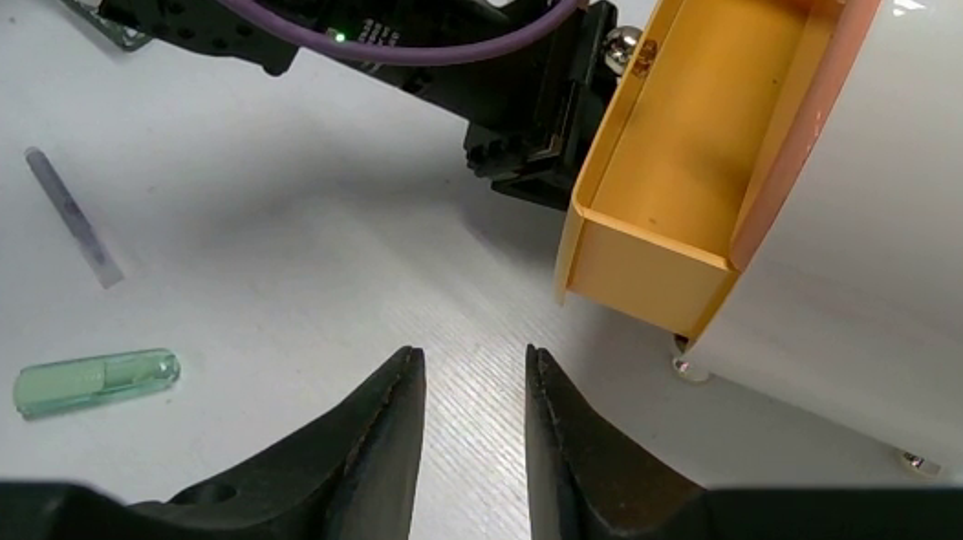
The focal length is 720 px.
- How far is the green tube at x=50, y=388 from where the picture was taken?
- 388 millimeters, roughly.
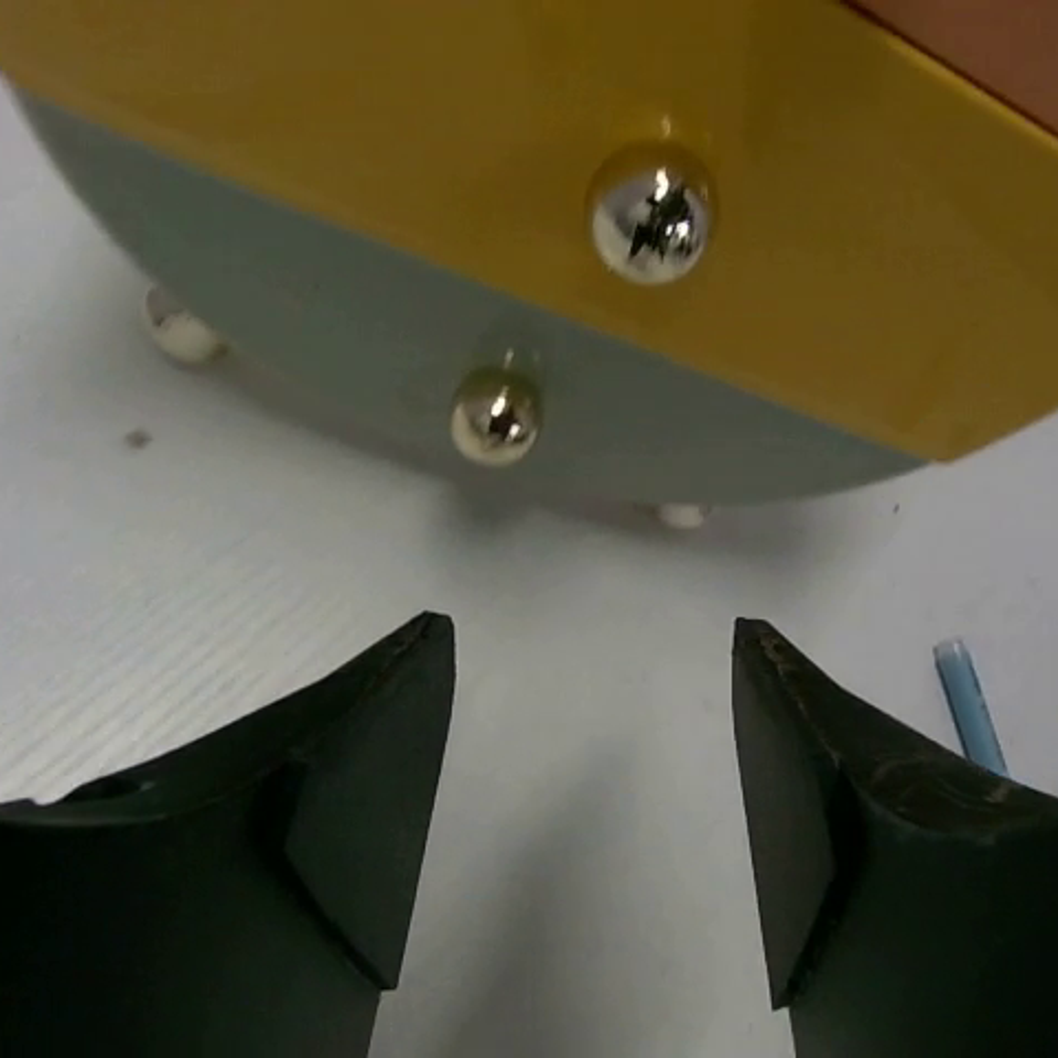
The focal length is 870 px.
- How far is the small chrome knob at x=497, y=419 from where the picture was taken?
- 201 millimeters, roughly.
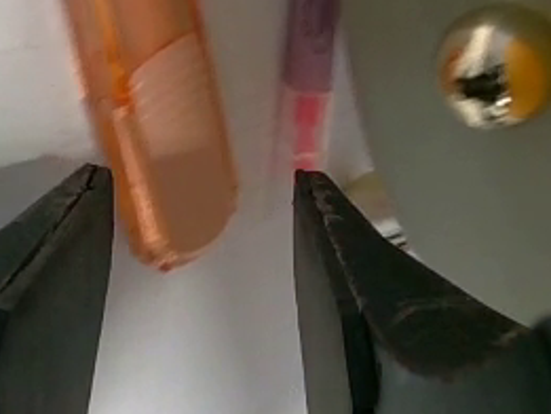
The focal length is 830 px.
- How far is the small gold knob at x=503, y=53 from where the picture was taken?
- 145 millimeters, roughly.
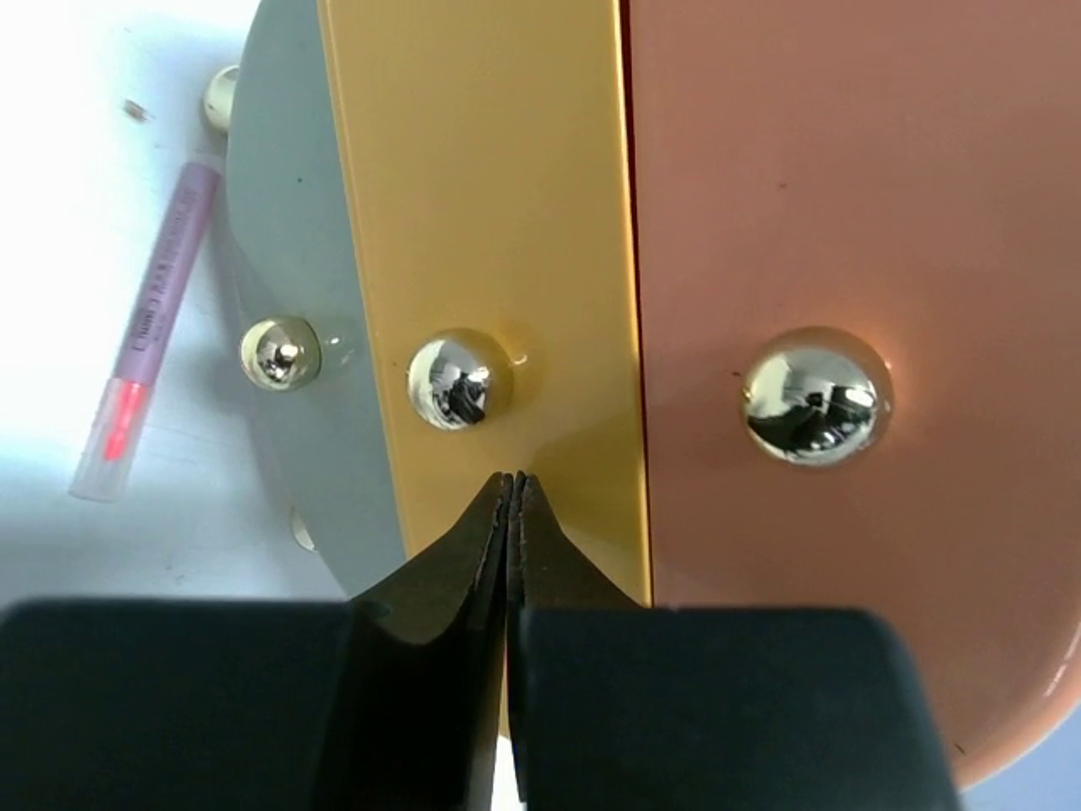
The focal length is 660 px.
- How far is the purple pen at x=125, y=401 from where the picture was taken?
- 213 millimeters, roughly.
